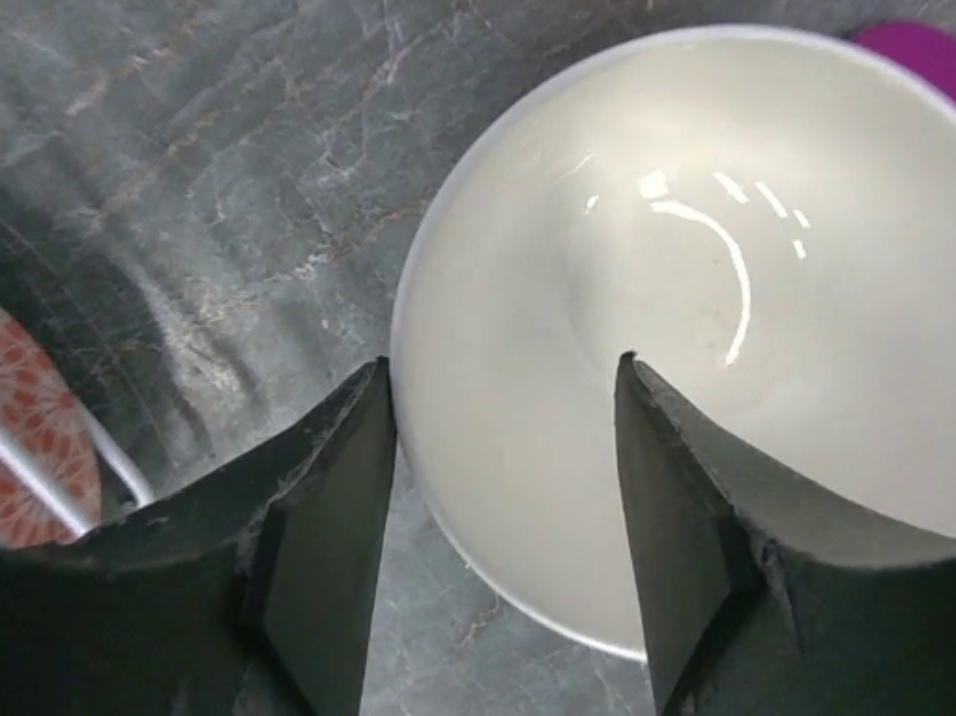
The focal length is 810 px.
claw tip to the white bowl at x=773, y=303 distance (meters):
0.073
